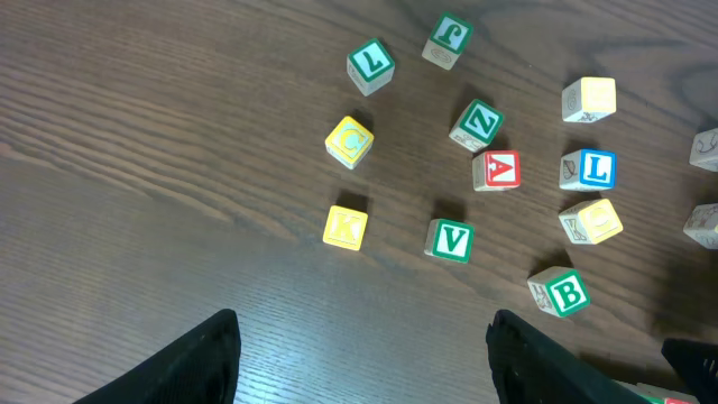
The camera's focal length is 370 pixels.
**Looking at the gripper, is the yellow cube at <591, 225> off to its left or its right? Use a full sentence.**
In this image, the yellow cube at <591, 225> sits on the gripper's right.

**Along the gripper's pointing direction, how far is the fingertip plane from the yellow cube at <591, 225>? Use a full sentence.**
Ignoring sideways offset, the yellow cube at <591, 225> is ahead of the fingertips along the gripper's axis by 0.188 m.

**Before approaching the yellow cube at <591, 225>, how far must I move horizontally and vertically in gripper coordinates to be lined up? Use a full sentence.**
Aligning the claw with the yellow cube at <591, 225> in gripper coordinates takes 0.189 m right and 0.075 m down.

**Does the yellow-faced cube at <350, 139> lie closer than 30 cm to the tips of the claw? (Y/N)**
Y

